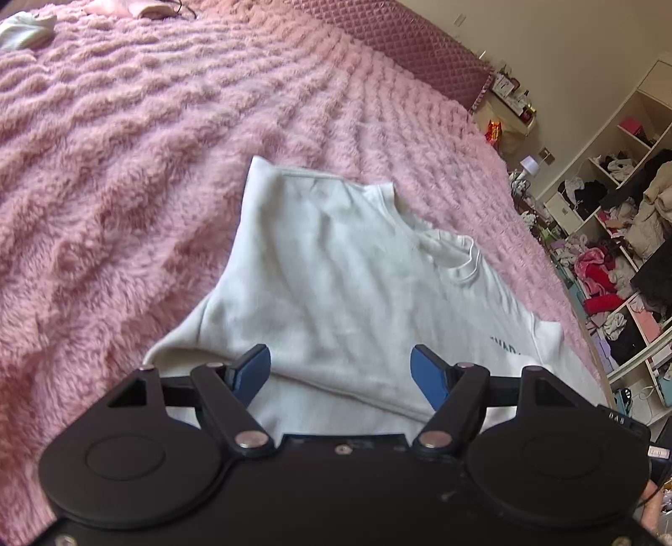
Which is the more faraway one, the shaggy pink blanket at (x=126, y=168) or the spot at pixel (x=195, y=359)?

The shaggy pink blanket at (x=126, y=168).

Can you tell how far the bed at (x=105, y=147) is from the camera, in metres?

Somewhere near 0.214 m.

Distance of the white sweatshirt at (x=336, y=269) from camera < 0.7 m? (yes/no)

Yes

